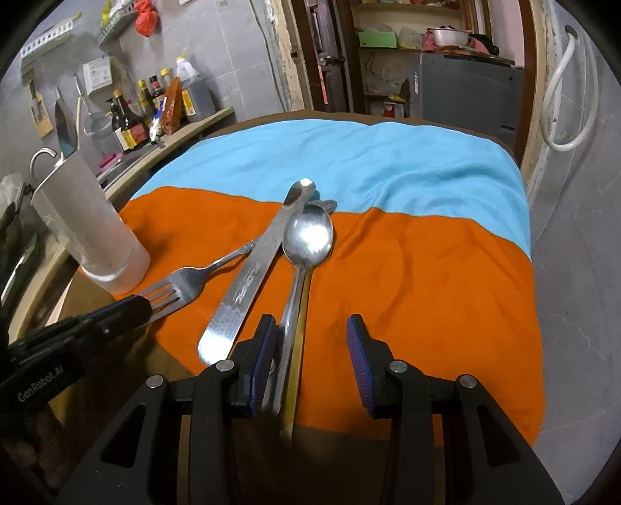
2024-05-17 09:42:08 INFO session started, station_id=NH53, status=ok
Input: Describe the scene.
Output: Metal cutlery lies on an orange and light blue cloth in front of a black gripper. A pale cylindrical container is on the left, near a counter with bottles along a grey tiled wall. A doorway behind shows shelves and a dark grey appliance with a pot on top.
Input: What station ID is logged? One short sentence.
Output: The station ID is NH53.
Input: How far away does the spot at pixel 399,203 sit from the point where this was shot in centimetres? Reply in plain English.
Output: As far as I can tell, the spot at pixel 399,203 is 18.0 centimetres from the camera.
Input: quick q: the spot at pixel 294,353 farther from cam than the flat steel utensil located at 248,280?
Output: No.
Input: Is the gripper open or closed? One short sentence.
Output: The gripper is open.
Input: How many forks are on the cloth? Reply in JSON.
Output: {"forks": 1}
